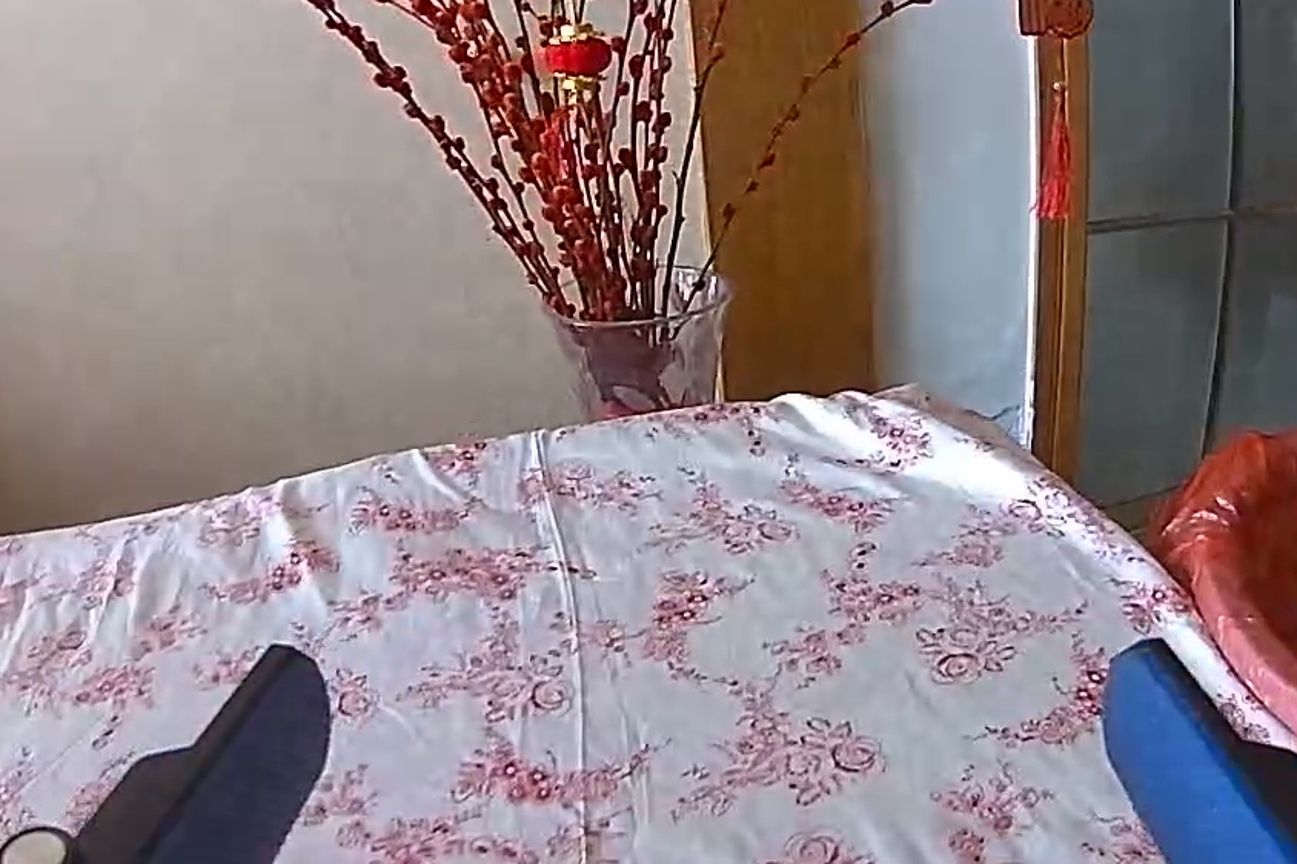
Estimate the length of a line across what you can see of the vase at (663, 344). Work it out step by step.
Physical size ≈ 11.2 cm
Endpoints: (573, 375), (723, 324)
Size in pixels = √((723 - 573)² + (375 - 324)²) = 158 px
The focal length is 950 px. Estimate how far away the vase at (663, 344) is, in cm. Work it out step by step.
Depth = focal length · physical size / size in pixels = 950 · 11.2 / 158 = 67.3 cm
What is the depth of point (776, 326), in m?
0.958
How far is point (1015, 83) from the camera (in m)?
0.925
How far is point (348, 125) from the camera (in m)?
0.823
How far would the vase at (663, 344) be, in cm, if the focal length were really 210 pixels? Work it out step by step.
Depth = focal length · physical size / size in pixels = 210 · 11.2 / 158 = 14.9 cm
